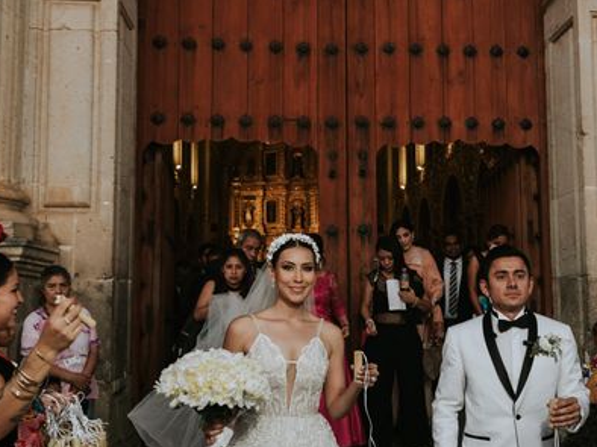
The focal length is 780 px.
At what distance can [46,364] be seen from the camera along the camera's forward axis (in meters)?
2.44

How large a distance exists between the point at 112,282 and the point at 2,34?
78.9 inches

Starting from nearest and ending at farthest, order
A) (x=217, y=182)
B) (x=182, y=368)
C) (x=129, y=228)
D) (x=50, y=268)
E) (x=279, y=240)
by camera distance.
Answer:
(x=182, y=368), (x=279, y=240), (x=50, y=268), (x=129, y=228), (x=217, y=182)

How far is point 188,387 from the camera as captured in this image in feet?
10.3

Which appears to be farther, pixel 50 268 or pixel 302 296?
pixel 50 268

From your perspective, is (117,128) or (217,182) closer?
(117,128)

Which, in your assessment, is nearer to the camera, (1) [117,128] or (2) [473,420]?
(2) [473,420]

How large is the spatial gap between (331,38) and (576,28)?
7.16ft

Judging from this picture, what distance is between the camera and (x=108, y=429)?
5.87 metres

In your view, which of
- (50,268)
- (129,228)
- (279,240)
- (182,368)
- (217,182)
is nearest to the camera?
(182,368)

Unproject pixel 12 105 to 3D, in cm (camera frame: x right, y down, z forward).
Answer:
(-213, -88, 606)

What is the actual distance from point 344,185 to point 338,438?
2266 millimetres

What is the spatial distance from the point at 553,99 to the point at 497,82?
55 cm

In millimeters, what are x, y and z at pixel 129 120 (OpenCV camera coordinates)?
(-1414, -866, 6709)

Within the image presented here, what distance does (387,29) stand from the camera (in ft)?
23.6

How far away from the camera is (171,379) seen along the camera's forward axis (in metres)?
3.20

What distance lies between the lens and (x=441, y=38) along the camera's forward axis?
285 inches

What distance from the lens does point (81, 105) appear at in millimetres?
6248

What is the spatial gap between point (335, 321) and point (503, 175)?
281 centimetres

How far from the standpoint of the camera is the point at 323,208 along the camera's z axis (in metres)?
7.02

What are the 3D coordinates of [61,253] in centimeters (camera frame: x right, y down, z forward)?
(-181, 23, 613)

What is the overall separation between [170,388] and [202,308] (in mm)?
3018

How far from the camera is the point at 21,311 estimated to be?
556 cm
